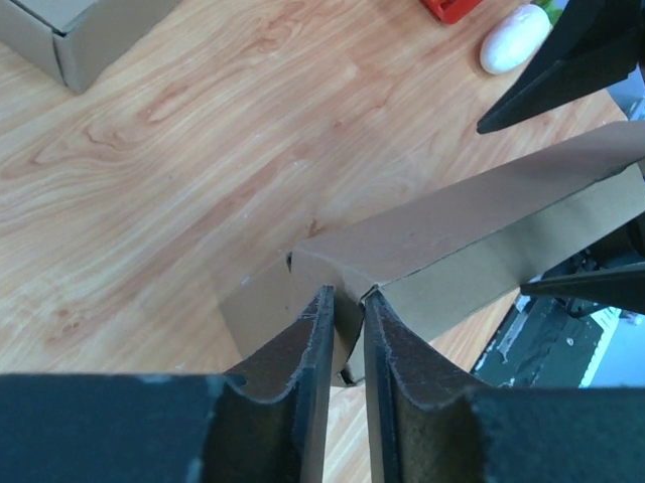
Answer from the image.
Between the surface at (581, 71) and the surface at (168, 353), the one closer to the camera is the surface at (581, 71).
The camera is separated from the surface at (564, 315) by 46.7 cm.
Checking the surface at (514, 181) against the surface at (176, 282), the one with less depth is the surface at (514, 181).
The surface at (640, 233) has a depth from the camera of 42.0 cm.
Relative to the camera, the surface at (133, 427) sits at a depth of 3.2 cm.
